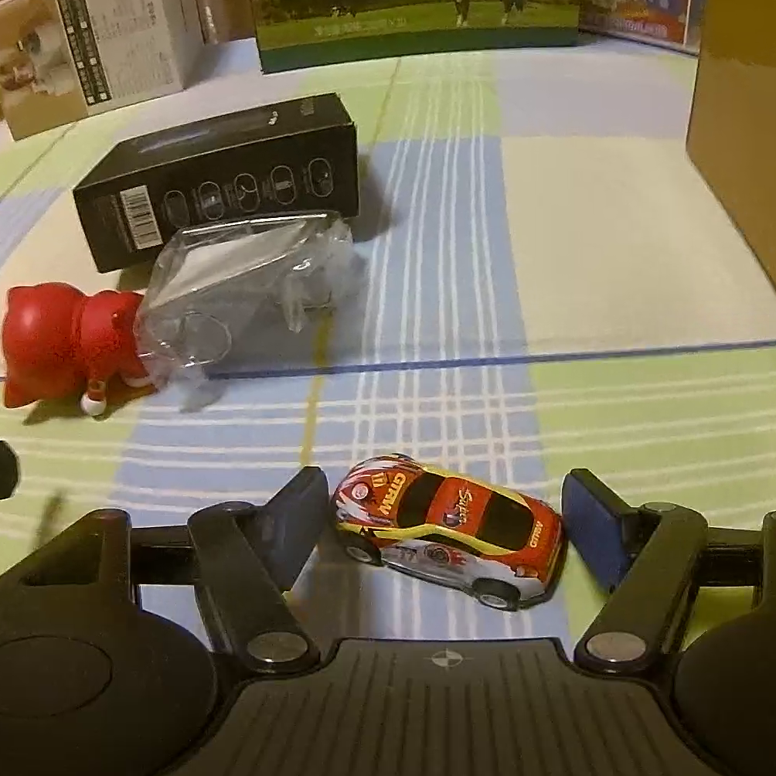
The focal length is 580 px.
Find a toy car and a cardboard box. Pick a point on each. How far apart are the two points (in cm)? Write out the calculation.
Toy car: at (457, 531), depth ≈ 12.3 cm
Cardboard box: at (110, 32), depth ≈ 37.2 cm
Difference across the image ≈ 41.4 cm
Depth difference = 37.2 − 12.3 = 24.9 cm
Total distance = √(difference across the image² + depth difference²) = √(41.4² + 24.9²) = 48.3 cm
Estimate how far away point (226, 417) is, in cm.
19.5
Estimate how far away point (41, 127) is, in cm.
40.6
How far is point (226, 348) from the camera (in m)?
0.20
